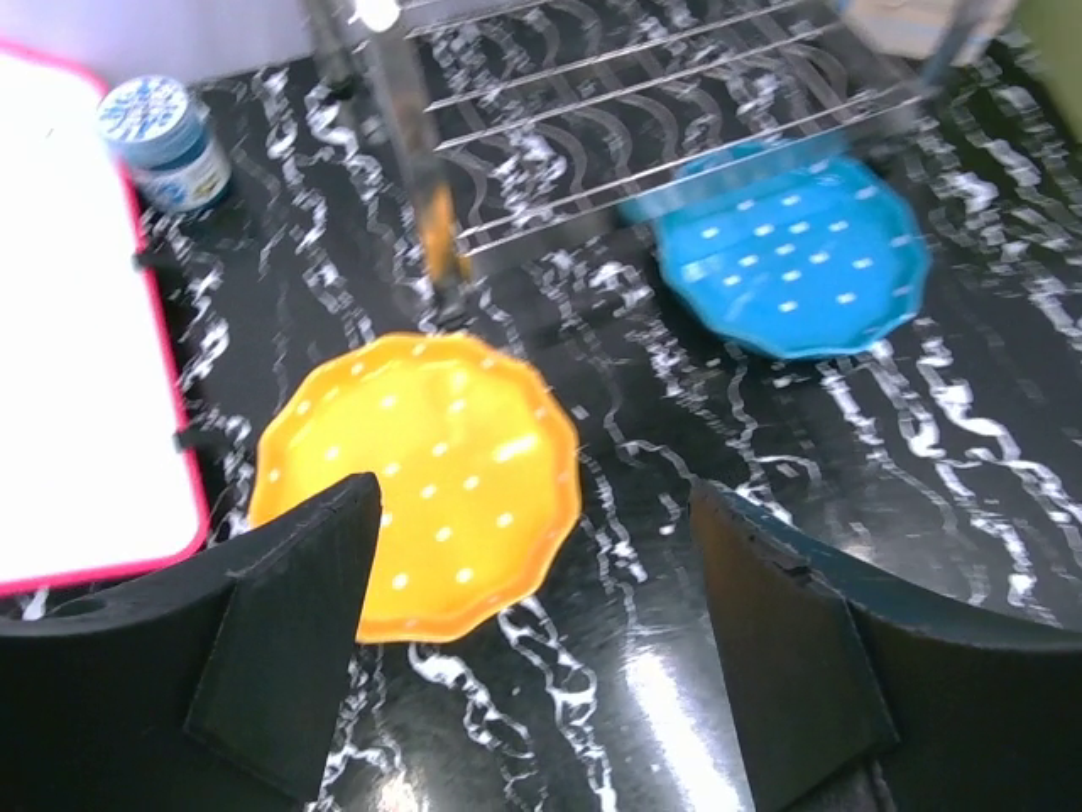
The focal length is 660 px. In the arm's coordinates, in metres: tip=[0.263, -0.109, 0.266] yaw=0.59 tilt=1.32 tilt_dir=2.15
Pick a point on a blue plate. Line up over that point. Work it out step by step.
Blue plate: at (805, 263)
Going straight down, the gripper lands at: (527, 639)
Error right in the picture ~ 0.202 m
Error up in the picture ~ 0.266 m
Picture right, in the arm's axes = (cos(yaw), sin(yaw)) = (cos(0.59), sin(0.59)) = (0.831, 0.556)
Picture up, in the arm's axes = (-sin(yaw), cos(yaw)) = (-0.556, 0.831)
Move = error right * picture right + error up * picture up = 0.202 * (0.831, 0.556) + 0.266 * (-0.556, 0.831) = (0.020, 0.333) m
New position = tip + move = (0.263, -0.109) + (0.020, 0.333) = (0.283, 0.224) m
Length of the move = sqrt(0.020**2 + 0.333**2) = 0.334 m
Lined up to begin with (within 0.02 m)? 0.334 >= 0.02, so no
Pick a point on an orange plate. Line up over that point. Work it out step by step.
Orange plate: at (464, 435)
Going straight down, the gripper lands at: (527, 639)
Error right in the picture ~ -0.043 m
Error up in the picture ~ 0.123 m
Picture right, in the arm's axes = (cos(yaw), sin(yaw)) = (cos(0.59), sin(0.59)) = (0.831, 0.556)
Picture up, in the arm's axes = (-sin(yaw), cos(yaw)) = (-0.556, 0.831)
Move = error right * picture right + error up * picture up = -0.043 * (0.831, 0.556) + 0.123 * (-0.556, 0.831) = (-0.104, 0.078) m
New position = tip + move = (0.263, -0.109) + (-0.104, 0.078) = (0.159, -0.031) m
Length of the move = sqrt((-0.104)**2 + 0.078**2) = 0.130 m
Lined up to begin with (within 0.02 m)? 0.130 >= 0.02, so no
